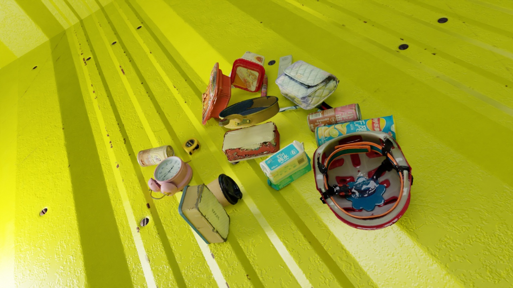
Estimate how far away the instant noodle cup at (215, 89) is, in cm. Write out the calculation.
Edge pixels: (221, 71), (202, 123)
Actual span across the view ≈ 19.6 cm
Span in pixels = √((221 − 202)² + (123 − 71)²) = 55 px
Focal length ≈ 370 px
Depth = focal length × actual span ÷ span in pixels = 370 × 19.6 ÷ 55 = 131.9 cm
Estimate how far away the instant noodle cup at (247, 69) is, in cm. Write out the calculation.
Edge pixels: (247, 51), (247, 91)
Actual span across the view ≈ 14.5 cm
Span in pixels = 91 − 51 = 40 px
Depth = focal length × actual span ÷ span in pixels = 370 × 14.5 ÷ 40 = 134.1 cm
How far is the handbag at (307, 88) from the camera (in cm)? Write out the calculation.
Edge pixels: (284, 69), (326, 98)
Actual span across the view ≈ 16.5 cm
Span in pixels = √((326 − 284)² + (98 − 69)²) = 51 px
Depth = focal length × actual span ÷ span in pixels = 370 × 16.5 ÷ 51 = 119.7 cm
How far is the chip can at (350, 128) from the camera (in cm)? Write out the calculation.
Edge pixels: (315, 134), (395, 127)
Actual span across the view ≈ 21.9 cm
Span in pixels = √((395 − 315)² + (134 − 127)²) = 80 px
Depth = focal length × actual span ÷ span in pixels = 370 × 21.9 ÷ 80 = 101.3 cm
